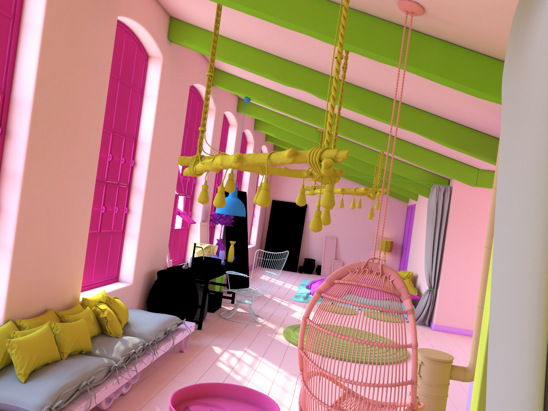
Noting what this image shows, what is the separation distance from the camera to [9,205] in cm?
370

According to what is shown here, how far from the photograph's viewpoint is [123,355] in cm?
418

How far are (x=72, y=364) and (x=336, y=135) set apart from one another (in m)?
2.98

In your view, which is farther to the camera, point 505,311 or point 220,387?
point 220,387

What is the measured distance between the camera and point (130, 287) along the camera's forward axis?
593 cm

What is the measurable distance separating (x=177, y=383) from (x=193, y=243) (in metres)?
3.98

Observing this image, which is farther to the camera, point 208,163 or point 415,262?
point 415,262

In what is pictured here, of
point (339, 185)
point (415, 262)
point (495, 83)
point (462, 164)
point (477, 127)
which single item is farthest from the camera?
point (339, 185)

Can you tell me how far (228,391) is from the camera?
4215 mm

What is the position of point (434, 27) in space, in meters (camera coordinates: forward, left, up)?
(3.45, -1.17, 1.33)

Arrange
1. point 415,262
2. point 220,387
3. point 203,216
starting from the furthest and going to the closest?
1. point 415,262
2. point 203,216
3. point 220,387

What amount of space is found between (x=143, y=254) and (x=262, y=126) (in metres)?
6.54

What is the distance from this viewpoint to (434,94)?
16.0 ft

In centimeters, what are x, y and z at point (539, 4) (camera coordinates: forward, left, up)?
(138, -77, 60)

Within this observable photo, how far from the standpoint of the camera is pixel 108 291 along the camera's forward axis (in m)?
5.38

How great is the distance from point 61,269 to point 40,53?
190 centimetres

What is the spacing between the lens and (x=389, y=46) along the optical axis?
3642 millimetres

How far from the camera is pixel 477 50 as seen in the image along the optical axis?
3.53m

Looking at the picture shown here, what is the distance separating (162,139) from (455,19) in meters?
4.12

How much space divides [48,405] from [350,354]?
4.31 meters

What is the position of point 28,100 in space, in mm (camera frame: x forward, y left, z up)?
(3687, 1906, 855)

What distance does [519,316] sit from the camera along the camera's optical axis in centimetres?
137

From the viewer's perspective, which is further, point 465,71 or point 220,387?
point 220,387
